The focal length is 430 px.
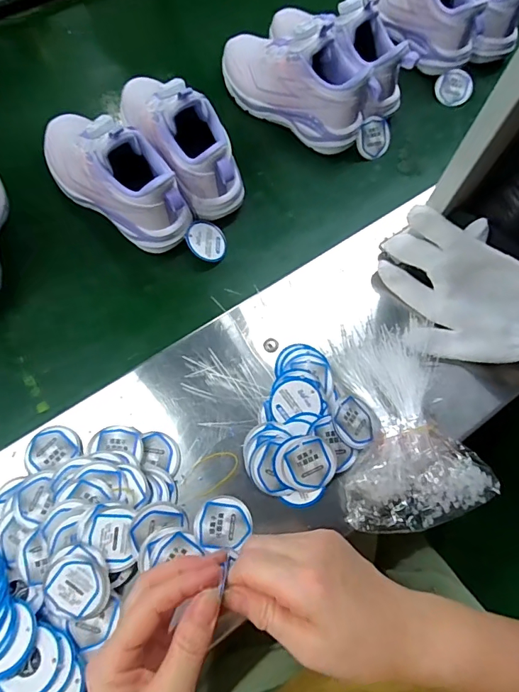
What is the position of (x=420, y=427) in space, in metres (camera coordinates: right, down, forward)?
(0.143, 0.072, 0.384)

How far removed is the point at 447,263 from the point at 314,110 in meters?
0.252

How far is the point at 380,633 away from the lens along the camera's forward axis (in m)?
0.234

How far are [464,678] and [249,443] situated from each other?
218mm

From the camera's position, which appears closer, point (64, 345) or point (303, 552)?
point (303, 552)

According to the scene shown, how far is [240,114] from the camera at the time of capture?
0.572m

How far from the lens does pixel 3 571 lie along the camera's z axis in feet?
1.137

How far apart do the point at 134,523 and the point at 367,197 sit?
44.8 cm

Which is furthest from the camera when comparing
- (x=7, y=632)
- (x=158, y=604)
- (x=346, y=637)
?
(x=7, y=632)

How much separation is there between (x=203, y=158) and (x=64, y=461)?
12.56 inches

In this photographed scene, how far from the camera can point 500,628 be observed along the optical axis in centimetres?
25.6

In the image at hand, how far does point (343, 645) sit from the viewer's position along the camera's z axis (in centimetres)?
23.1

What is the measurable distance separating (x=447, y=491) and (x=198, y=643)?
0.776 ft

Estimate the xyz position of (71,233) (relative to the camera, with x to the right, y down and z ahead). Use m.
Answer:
(-0.215, -0.128, 0.496)

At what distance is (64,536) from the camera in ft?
1.151

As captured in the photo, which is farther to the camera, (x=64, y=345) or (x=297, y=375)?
(x=64, y=345)

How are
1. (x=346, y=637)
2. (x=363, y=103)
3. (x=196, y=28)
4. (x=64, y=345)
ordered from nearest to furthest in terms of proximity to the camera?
(x=346, y=637)
(x=64, y=345)
(x=363, y=103)
(x=196, y=28)

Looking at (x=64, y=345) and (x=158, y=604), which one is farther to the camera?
(x=64, y=345)

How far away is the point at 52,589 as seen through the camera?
1.118ft

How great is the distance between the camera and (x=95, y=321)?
1.531ft

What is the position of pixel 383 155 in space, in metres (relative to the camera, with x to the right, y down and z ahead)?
(0.161, -0.248, 0.565)

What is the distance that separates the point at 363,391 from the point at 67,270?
1.119 ft

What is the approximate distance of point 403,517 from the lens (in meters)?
0.370
